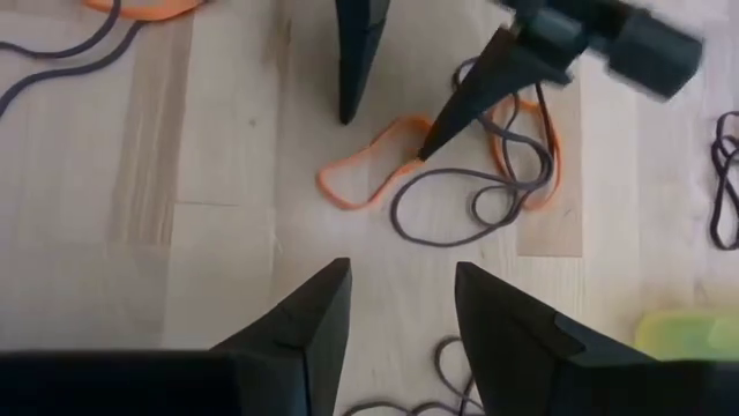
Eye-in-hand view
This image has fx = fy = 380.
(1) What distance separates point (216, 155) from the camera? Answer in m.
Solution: Depth: 0.182 m.
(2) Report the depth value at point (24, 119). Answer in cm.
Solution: It's 16.2 cm away.
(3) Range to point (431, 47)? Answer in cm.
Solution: 21.8 cm.
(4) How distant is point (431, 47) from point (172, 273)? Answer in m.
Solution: Around 0.183 m.
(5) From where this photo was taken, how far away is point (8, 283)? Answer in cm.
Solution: 15.6 cm.
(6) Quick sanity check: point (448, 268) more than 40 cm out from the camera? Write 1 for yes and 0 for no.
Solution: 0
